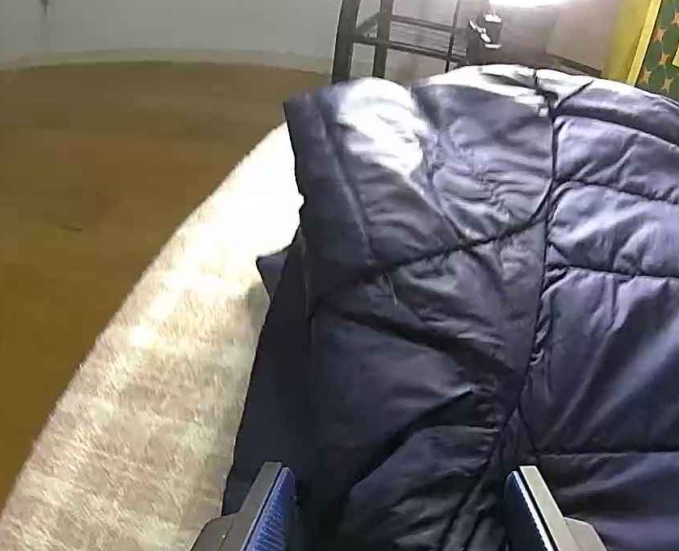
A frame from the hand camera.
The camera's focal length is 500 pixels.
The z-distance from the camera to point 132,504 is 15.4 cm.
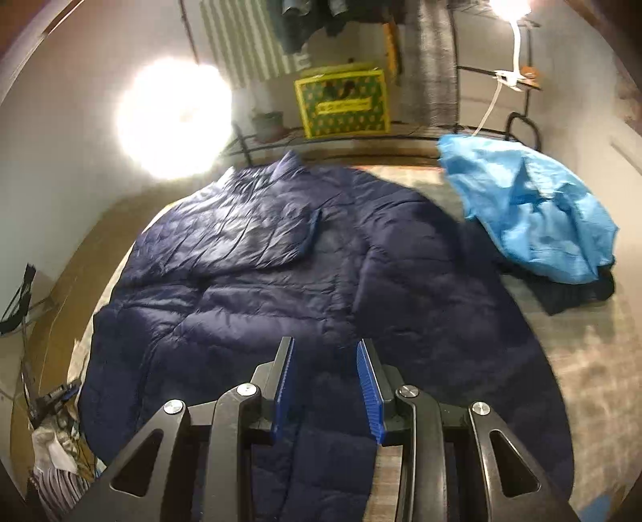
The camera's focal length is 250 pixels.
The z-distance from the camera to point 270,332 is 26.7 cm.
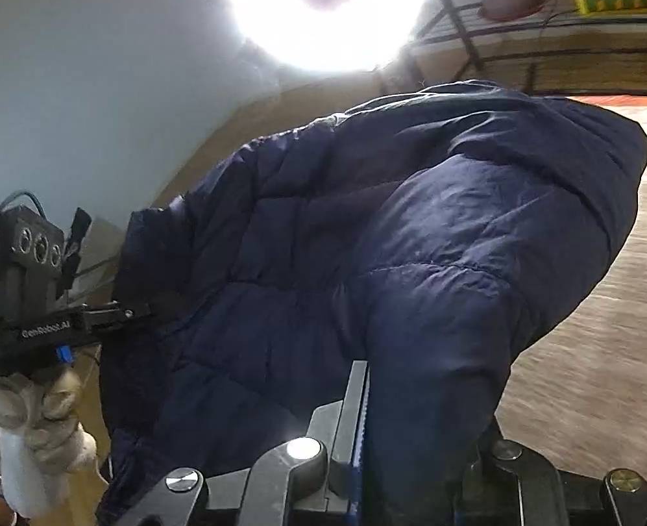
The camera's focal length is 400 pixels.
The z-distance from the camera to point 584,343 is 18.9 cm.
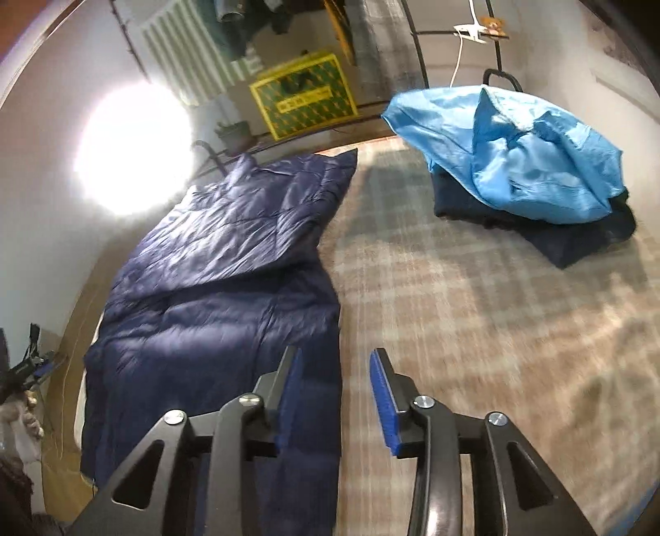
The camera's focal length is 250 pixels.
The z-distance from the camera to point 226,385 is 19.7 cm.
